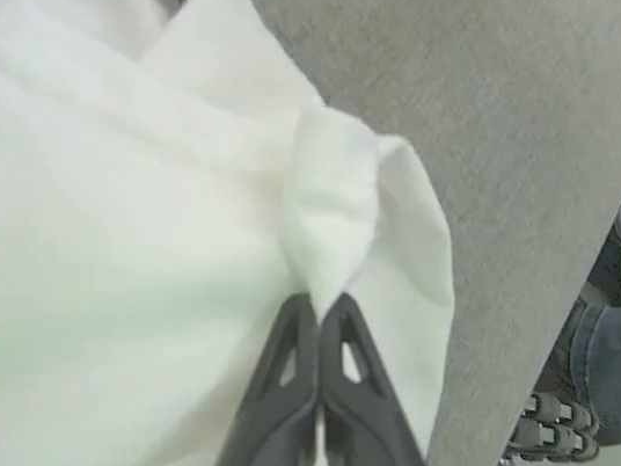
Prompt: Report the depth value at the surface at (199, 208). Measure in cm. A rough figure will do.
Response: 15 cm.

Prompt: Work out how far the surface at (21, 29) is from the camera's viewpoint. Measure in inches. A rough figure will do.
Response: 5 in.

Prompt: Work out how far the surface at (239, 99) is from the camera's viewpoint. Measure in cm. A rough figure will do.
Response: 17 cm.

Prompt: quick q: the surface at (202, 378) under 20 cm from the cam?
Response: Yes.

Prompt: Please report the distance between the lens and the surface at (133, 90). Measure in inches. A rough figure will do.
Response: 6 in.

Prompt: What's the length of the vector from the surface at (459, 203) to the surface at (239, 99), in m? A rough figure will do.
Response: 0.09 m.

